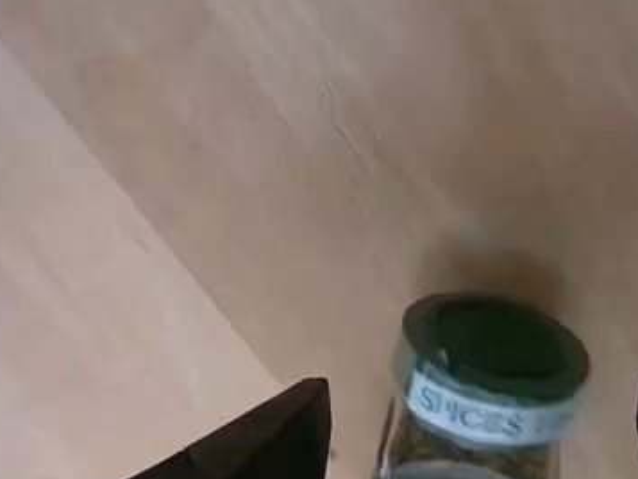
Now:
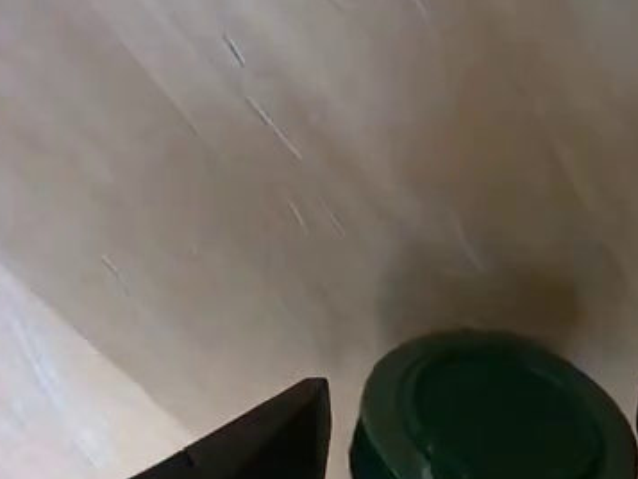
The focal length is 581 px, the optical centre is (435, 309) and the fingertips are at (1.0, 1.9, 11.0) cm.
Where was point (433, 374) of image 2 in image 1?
[449, 312]
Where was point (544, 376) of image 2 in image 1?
[527, 321]
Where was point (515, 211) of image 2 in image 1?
[512, 210]
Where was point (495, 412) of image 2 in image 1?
[490, 338]
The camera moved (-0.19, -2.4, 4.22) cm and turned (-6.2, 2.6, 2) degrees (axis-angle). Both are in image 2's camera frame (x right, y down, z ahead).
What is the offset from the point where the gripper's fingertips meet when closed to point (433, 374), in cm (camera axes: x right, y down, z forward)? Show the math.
Match in image 1: (449, 312)
Lens distortion: small
Without the rotation = (449, 312) rotated by (6.2, -2.6, -2) degrees = (422, 249)
Shift in y = 249 - 374 = -125 px
Pixels from centre = 249 - 309 = -60 px
Depth = (focal length * move down - pixels from centre * move ahead) / shift = (581 * (-2.4) - (-60) * 4.22) / (-125) = (-1394.4 - (-253.2)) / (-125) = -1141.2 / (-125) = 9.1 cm
Right of the camera = (x - centre x) * depth / focal length = (433 - 435) * 9.1 / 581 = 0.0 cm
Down from the camera = (y - centre y) * depth / focal length = (374 - 309) * 9.1 / 581 = 1.0 cm
From the fingertips = (right, down, depth) - fingertips = (0.0, 1.0, 9.1) - (1.0, 1.9, 11.0) = (-1.0, -0.9, -1.9) cm
Would the fingertips close on that exact spot? maybe
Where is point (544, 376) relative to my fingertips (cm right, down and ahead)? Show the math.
Match in image 1: (527, 321)
Lens distortion: small
Without the rotation = (527, 321) rotated by (6.2, -2.6, -2) degrees = (500, 255)
Shift in y = 255 - 376 = -121 px
Pixels from centre = 255 - 309 = -54 px
Depth = (focal length * move down - pixels from centre * move ahead) / shift = (581 * (-2.4) - (-54) * 4.22) / (-121) = (-1394.4 - (-227.88)) / (-121) = -1166.52 / (-121) = 9.6 cm
Right of the camera = (x - centre x) * depth / focal length = (544 - 435) * 9.6 / 581 = 1.8 cm
Down from the camera = (y - centre y) * depth / focal length = (376 - 309) * 9.6 / 581 = 1.1 cm
From the fingertips = (right, down, depth) - fingertips = (1.8, 1.1, 9.6) - (1.0, 1.9, 11.0) = (0.8, -0.8, -1.4) cm
Would the fingertips close on that exact spot? maybe
